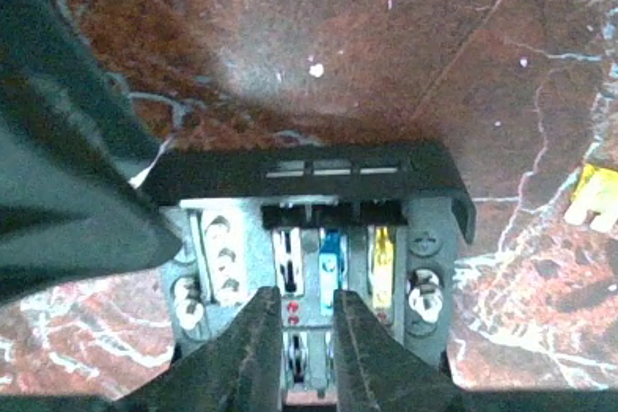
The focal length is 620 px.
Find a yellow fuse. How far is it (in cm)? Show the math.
Pixel: (606, 194)
Edge pixels: (597, 231), (617, 171)
Apparent span = sqrt((617 - 597)^2 + (231 - 171)^2) = 63 px
Actual span: about 1.9 cm
Depth = focal length * actual span / apparent span = 620 * 1.9 / 63 = 18.7 cm
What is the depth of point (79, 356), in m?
0.219
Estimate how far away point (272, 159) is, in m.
0.167
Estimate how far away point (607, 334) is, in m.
0.207
